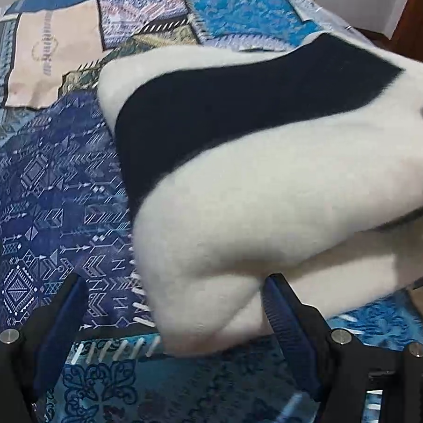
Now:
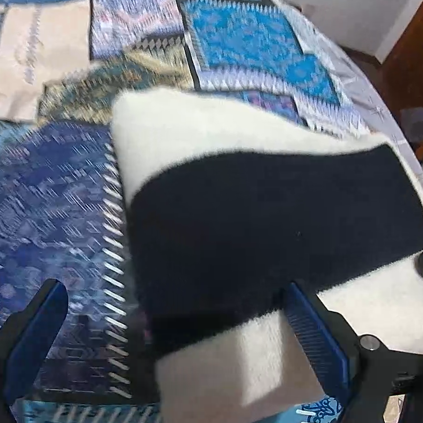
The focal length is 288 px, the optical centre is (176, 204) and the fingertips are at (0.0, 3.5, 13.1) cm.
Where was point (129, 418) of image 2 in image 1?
[153, 347]
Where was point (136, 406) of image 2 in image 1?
[160, 334]
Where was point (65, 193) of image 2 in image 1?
[87, 142]
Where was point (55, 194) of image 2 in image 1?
[78, 145]
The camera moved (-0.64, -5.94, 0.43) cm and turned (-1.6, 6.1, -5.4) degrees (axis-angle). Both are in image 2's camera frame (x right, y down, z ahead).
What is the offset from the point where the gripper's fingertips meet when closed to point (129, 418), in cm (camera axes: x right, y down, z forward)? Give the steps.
Match in image 1: (153, 347)
Lens distortion: too large to triangulate
Depth by eye: about 14.1 cm
Right of the camera: about -2.9 cm
Down from the camera: about 13.3 cm
Offset = (right, down, depth) - fingertips = (-2.9, 13.3, 14.1) - (0.0, 3.5, 13.1) = (-2.9, 9.8, 1.0) cm
If I closed now, would that point be between the fingertips? no
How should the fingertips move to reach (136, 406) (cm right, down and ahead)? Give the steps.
Match in image 1: (160, 334)
Lens distortion: too large to triangulate
Depth by eye: about 14.7 cm
Right of the camera: about -2.5 cm
Down from the camera: about 12.6 cm
Offset = (right, down, depth) - fingertips = (-2.5, 12.6, 14.7) - (0.0, 3.5, 13.1) = (-2.5, 9.1, 1.6) cm
If I closed now, would that point be between the fingertips? no
